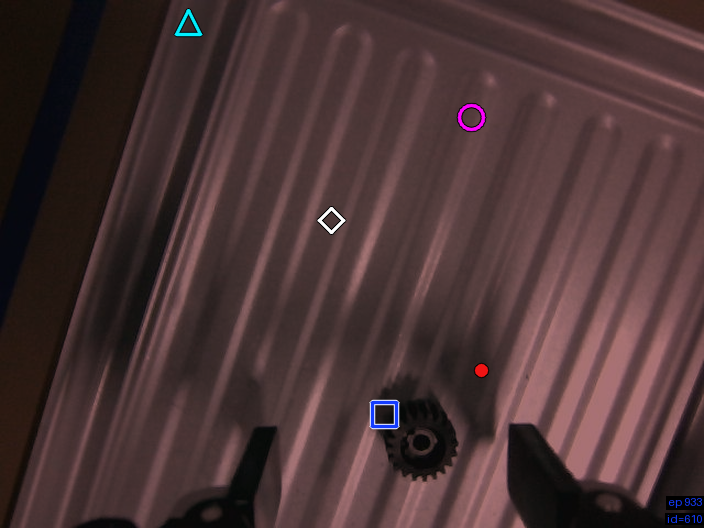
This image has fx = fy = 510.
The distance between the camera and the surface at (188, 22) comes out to 15.3 centimeters.
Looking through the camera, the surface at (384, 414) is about 16.4 centimeters away.
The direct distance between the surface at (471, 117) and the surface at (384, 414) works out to 9.7 centimeters.
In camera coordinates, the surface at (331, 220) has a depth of 16.0 centimeters.
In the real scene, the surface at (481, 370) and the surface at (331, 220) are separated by 6.7 centimeters, point to point.
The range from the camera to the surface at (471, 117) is 15.7 centimeters.
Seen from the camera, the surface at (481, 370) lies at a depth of 16.3 centimeters.
